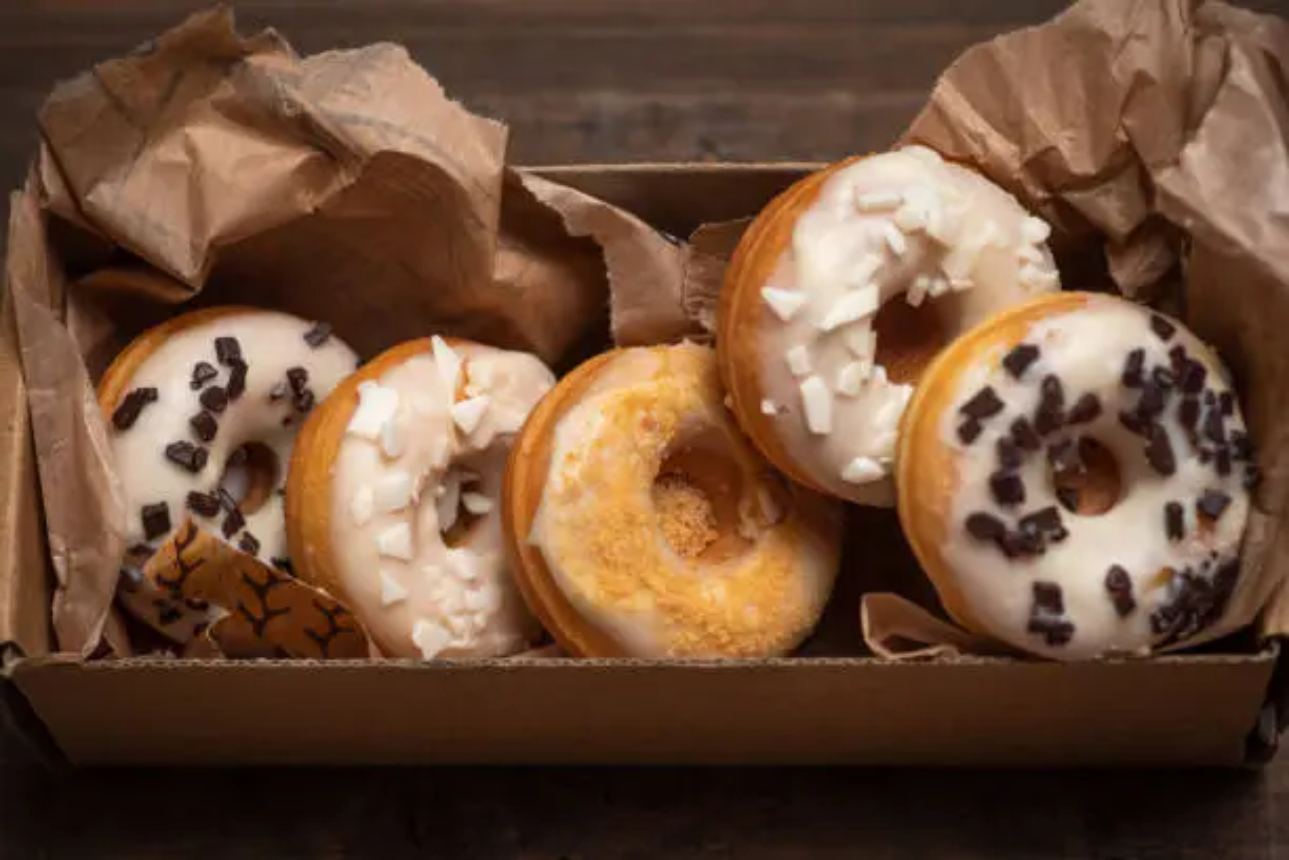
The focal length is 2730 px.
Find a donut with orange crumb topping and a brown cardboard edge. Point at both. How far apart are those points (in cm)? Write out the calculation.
Donut with orange crumb topping: pixel (660, 517), depth ≈ 64.1 cm
Brown cardboard edge: pixel (639, 690), depth ≈ 60.2 cm
Offset in the image plane ≈ 3.7 cm
Depth offset = 64.1 - 60.2 = 3.9 cm
Straight-line distance = √(offset in the image plane² + depth offset²) = √(3.7² + 3.9²) = 5.4 cm
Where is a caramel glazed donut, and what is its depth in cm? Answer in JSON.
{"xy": [1079, 479], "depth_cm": 62.5}
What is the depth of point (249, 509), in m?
0.661
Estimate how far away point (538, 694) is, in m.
0.605
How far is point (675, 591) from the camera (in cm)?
61.7
